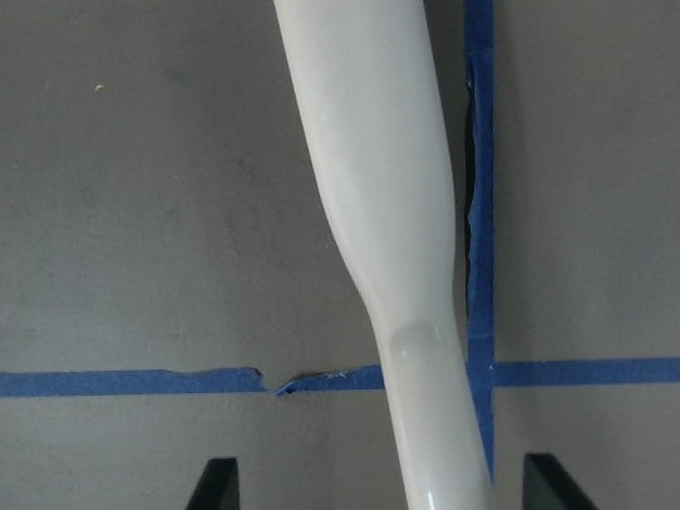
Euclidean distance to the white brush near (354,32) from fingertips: 12 centimeters
